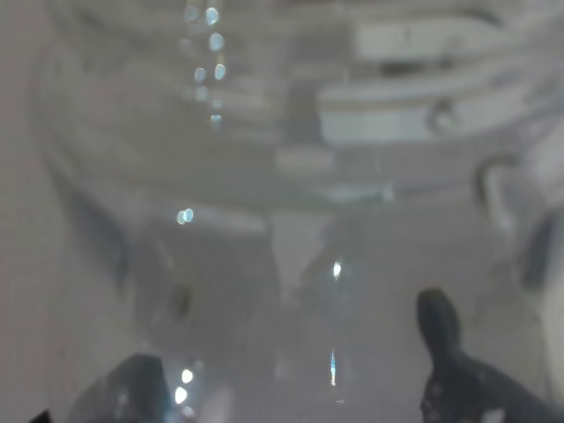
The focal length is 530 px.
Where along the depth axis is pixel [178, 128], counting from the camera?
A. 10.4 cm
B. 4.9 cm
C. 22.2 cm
C
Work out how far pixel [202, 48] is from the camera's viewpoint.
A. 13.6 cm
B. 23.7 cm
B
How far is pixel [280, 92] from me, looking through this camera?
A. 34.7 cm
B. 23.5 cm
B
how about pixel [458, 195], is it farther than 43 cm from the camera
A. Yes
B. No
B
